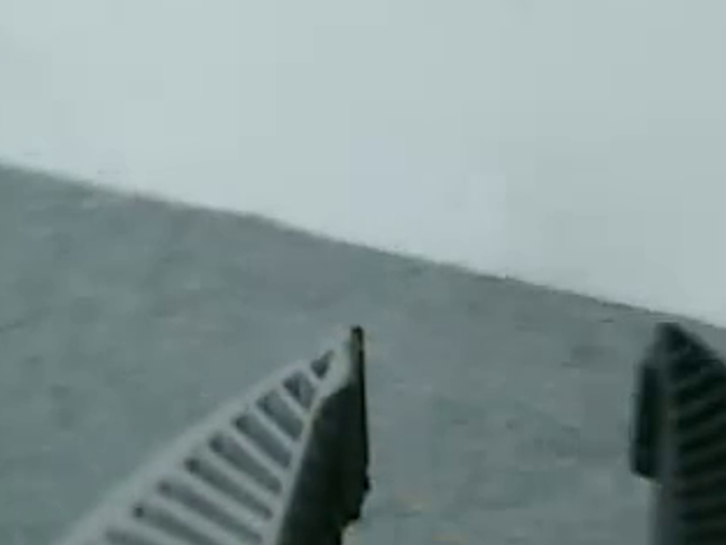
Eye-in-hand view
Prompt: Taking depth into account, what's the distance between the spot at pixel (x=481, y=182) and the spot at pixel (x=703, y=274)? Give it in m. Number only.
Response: 0.124

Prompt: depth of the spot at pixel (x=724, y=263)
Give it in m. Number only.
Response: 0.522

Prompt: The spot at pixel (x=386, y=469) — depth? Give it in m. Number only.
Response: 0.357

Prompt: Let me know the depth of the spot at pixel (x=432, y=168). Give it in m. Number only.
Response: 0.512

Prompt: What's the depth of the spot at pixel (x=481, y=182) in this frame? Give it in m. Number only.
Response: 0.516

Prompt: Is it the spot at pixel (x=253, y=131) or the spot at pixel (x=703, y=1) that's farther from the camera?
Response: spot at pixel (x=253, y=131)

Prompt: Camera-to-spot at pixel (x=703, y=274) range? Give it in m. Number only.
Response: 0.528

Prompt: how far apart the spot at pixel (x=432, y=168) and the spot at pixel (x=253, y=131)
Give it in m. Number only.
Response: 0.089

